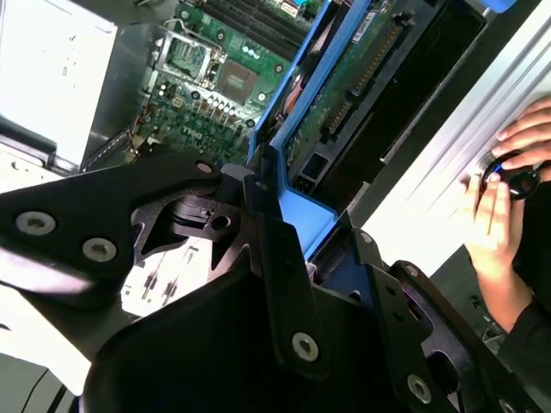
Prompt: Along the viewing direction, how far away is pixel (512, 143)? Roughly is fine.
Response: ~44 centimeters

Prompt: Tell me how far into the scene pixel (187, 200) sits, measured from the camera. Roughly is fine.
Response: ~10 centimeters

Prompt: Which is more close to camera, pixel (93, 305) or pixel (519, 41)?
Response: pixel (93, 305)

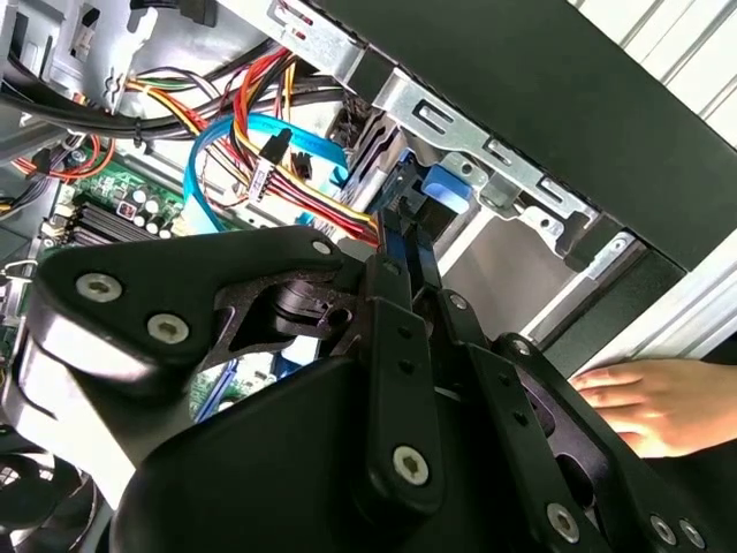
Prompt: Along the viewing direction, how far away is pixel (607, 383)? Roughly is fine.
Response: ~39 centimeters

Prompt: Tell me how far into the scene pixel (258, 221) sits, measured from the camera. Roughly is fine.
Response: ~32 centimeters

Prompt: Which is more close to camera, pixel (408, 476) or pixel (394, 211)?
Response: pixel (408, 476)

